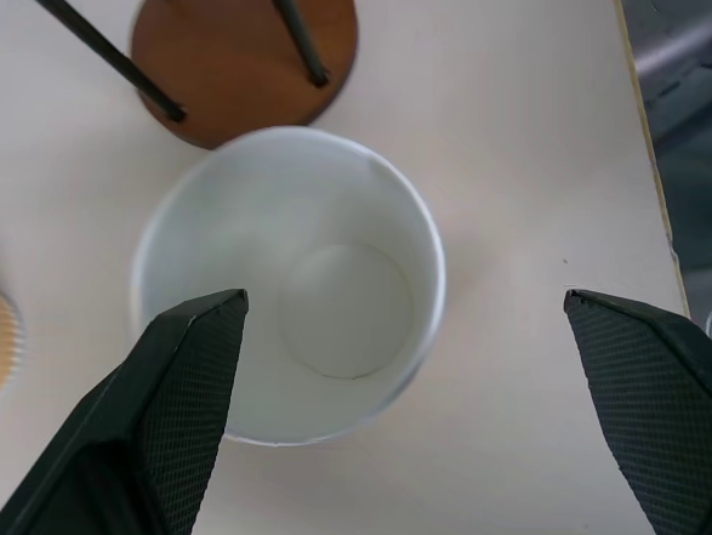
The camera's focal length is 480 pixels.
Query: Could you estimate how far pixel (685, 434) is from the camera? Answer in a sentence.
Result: The camera's distance to pixel (685, 434) comes out to 66mm.
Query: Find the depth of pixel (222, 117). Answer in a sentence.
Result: Relative to the camera, pixel (222, 117) sits at a depth of 220mm.
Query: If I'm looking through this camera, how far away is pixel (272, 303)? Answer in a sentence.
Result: From where the picture was taken, pixel (272, 303) is about 190mm away.
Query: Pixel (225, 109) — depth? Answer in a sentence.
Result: Pixel (225, 109) is at a depth of 220mm.
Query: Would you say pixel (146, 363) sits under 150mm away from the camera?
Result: yes
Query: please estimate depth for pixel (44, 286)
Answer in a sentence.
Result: Pixel (44, 286) appears at a camera distance of 228mm.
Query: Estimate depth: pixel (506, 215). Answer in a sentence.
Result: The estimated depth of pixel (506, 215) from the camera is 199mm.
